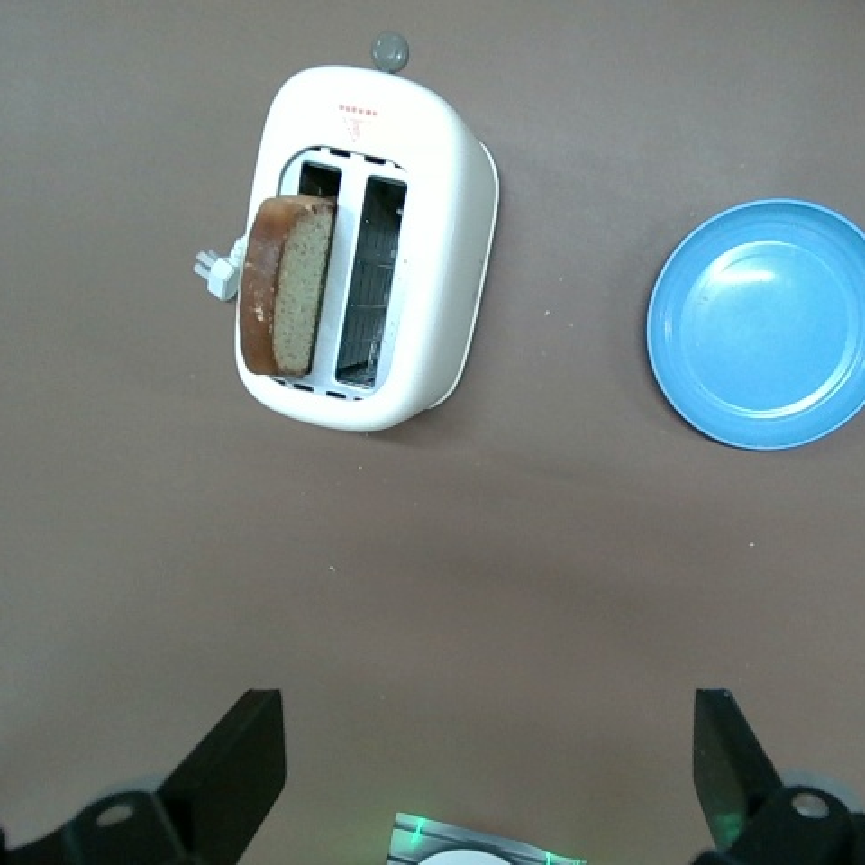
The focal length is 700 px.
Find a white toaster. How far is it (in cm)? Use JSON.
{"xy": [402, 251], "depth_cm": 42.5}
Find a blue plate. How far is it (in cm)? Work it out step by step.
Position in the image: (772, 321)
Edge pixels: (772, 200), (772, 449)
Span in the image = 449 - 200 = 249 px
Real span: about 19.8 cm
Distance = focal length * real span / span in the image = 700 * 19.8 / 249 = 55.7 cm
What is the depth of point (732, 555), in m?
0.617
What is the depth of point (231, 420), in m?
0.623
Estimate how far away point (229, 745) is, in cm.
12.5
